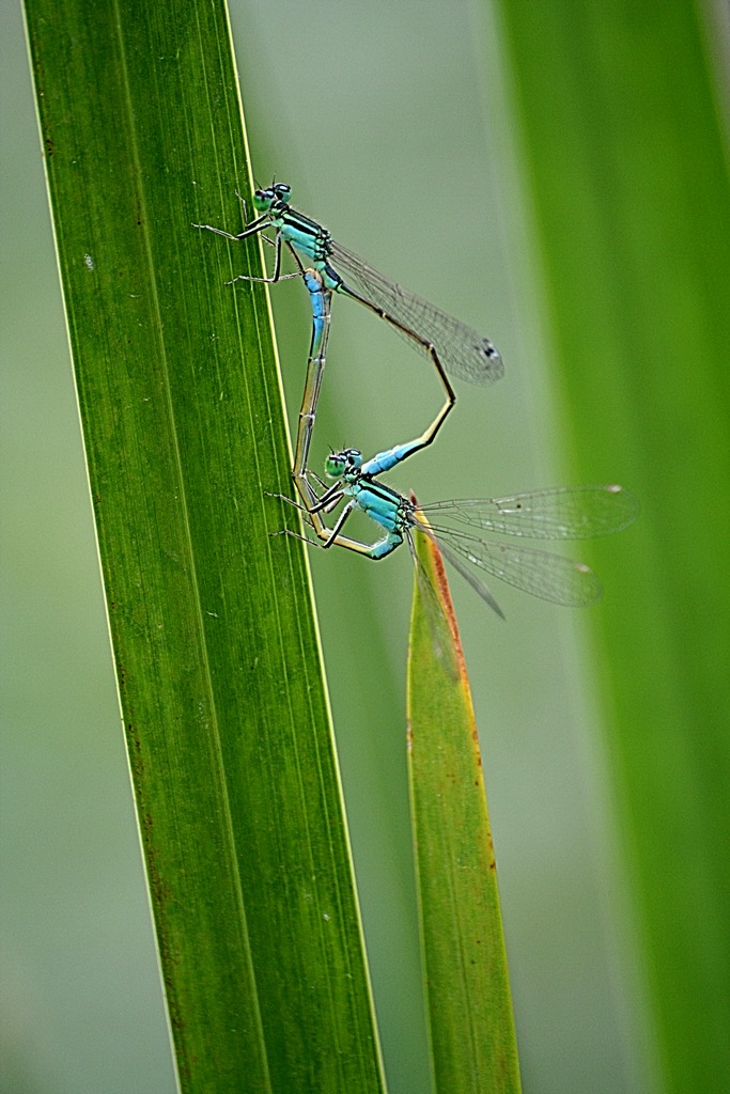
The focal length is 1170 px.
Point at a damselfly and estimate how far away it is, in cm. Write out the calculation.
Pixel: (369, 290)
Endpoints: (244, 207), (498, 377)
Size in the image = √((498 − 244)² + (377 − 207)²) = 306 px
Real size ≈ 2.4 cm
Distance = focal length × real size ÷ size in the image = 1170 × 2.4 ÷ 306 = 9.2 cm
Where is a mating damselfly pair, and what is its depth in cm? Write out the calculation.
Pixel: (366, 474)
Endpoints: (254, 196), (556, 603)
Size in the image = √((556 − 254)² + (603 − 196)²) = 507 px
Real size ≈ 3.8 cm
Distance = focal length × real size ÷ size in the image = 1170 × 3.8 ÷ 507 = 8.8 cm
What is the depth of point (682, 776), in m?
0.082
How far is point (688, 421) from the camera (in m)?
0.081
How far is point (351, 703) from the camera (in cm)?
8.0
